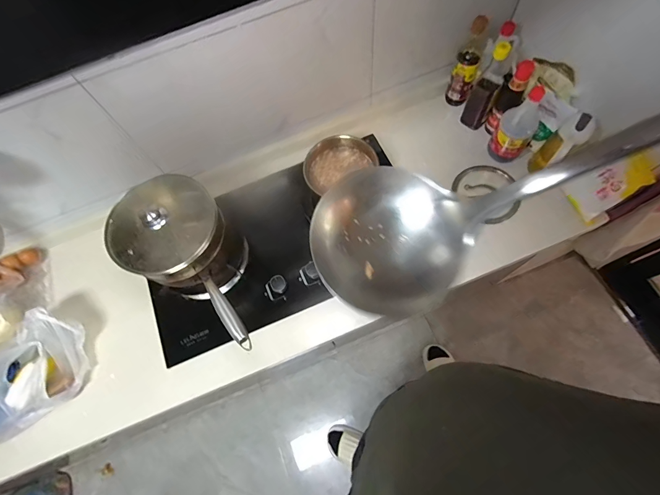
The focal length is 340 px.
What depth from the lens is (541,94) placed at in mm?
828

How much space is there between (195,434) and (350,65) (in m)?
1.666

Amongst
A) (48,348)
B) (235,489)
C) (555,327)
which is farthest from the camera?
(555,327)

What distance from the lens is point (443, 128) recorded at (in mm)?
1090

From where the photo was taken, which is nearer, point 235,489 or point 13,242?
point 13,242

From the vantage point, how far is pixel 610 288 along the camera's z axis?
179.1cm

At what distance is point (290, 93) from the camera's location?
2.995 feet

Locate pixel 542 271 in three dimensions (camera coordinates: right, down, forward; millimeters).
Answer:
(1110, 124, 1792)

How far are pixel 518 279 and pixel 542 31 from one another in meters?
1.136

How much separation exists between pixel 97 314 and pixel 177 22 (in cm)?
76.9

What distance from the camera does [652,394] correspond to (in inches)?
59.32

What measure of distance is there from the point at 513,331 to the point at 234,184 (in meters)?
1.509

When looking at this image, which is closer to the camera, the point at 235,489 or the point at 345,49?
the point at 345,49

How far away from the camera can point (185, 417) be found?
164.1 cm

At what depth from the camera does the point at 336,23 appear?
2.578 ft

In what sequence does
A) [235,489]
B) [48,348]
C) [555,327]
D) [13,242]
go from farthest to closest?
[555,327] > [235,489] > [13,242] > [48,348]

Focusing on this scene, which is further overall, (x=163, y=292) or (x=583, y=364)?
(x=583, y=364)

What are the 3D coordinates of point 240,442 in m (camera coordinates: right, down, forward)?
(-0.403, 0.885, 1.563)

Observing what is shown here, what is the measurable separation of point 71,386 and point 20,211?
1.553ft

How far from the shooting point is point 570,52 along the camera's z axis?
110.0 cm

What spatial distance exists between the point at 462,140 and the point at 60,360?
4.125ft

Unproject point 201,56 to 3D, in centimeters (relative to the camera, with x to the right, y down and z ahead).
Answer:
(-29.2, -43.7, 78.8)

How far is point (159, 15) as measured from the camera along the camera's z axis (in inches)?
23.62
